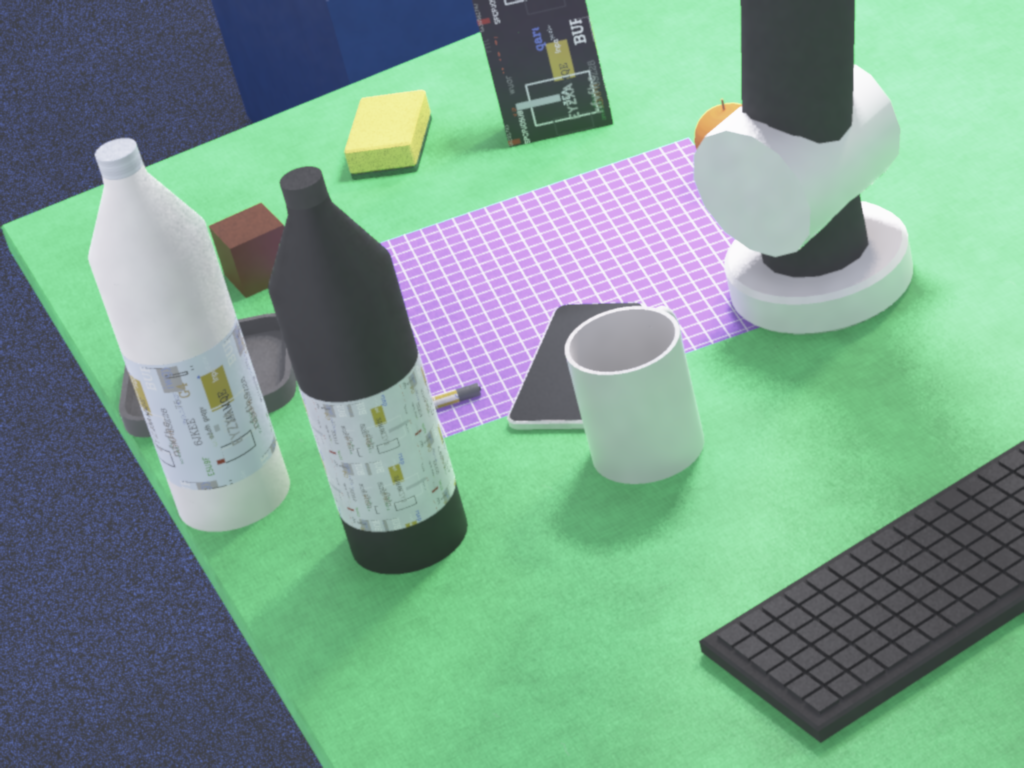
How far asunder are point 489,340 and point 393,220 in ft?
0.76

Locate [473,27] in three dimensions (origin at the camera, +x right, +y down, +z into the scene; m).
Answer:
(-0.048, -0.448, 3.683)

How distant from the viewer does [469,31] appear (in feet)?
12.09

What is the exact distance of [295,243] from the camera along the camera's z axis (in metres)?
1.98

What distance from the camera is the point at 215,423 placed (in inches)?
84.70

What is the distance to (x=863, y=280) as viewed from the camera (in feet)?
7.31

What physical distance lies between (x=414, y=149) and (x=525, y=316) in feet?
0.94

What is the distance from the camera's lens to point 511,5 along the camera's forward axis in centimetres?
250.6

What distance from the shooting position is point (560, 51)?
8.310 ft

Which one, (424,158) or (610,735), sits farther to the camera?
(424,158)

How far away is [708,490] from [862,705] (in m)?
0.28

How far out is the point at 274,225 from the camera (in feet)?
8.07

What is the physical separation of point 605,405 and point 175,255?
12.77 inches

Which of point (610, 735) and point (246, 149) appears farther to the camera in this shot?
point (246, 149)

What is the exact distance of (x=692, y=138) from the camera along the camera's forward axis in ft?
8.29

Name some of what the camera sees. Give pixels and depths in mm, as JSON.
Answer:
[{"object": "battery", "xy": [456, 395], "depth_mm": 2269}, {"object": "bottle", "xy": [363, 384], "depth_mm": 2019}]

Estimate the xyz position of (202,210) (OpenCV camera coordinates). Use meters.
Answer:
(-0.276, -0.154, 2.613)

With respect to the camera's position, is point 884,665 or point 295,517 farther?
point 295,517
